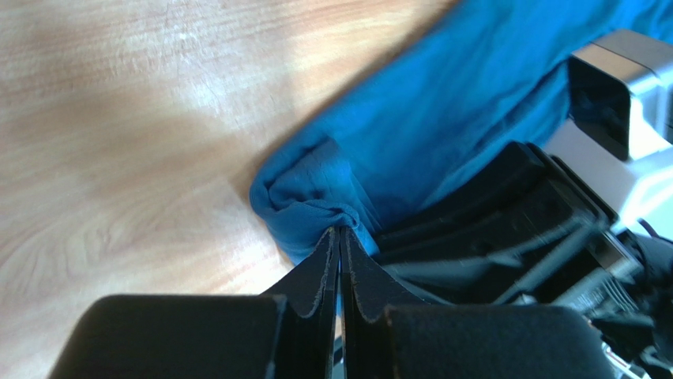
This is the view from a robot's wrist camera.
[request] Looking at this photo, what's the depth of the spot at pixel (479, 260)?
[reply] About 15.6 centimeters.
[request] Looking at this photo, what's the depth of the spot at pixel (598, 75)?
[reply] About 14.2 centimeters.
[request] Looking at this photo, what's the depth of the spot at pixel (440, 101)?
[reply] About 19.1 centimeters.
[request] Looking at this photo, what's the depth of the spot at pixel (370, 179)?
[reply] About 18.5 centimeters.
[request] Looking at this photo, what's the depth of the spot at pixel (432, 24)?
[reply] About 16.8 centimeters.
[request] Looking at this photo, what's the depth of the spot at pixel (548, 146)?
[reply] About 17.9 centimeters.
